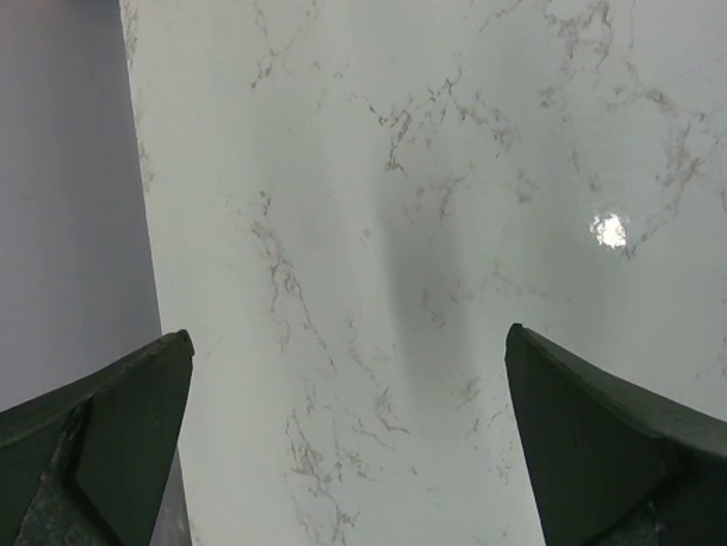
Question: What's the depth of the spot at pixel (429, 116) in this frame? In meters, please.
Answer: The spot at pixel (429, 116) sits about 0.214 m away.

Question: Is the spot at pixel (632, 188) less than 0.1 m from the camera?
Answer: no

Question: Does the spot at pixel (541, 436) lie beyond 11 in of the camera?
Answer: no

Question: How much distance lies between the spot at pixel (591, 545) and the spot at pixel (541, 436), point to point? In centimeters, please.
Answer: Approximately 2.7 cm.

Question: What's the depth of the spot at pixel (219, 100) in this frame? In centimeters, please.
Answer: It's 27.2 cm away.

